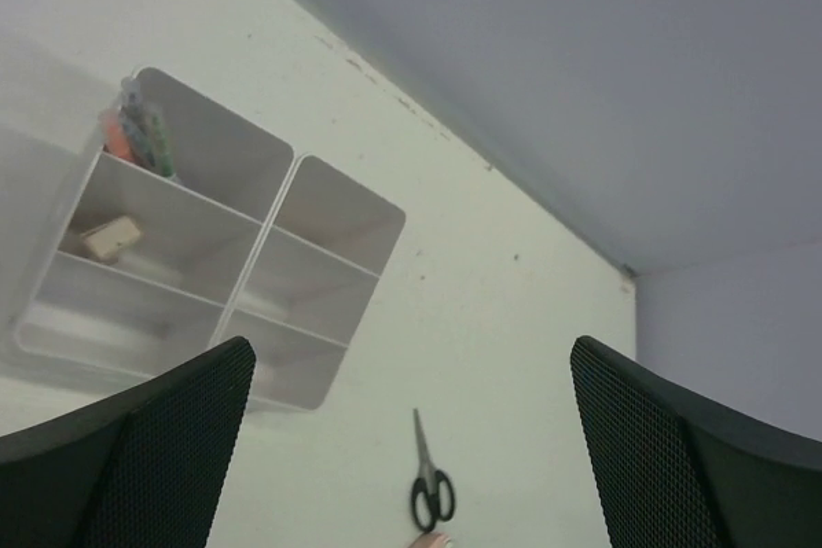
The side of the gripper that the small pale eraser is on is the left.
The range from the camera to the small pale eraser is twelve inches.
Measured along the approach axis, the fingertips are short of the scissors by four inches.
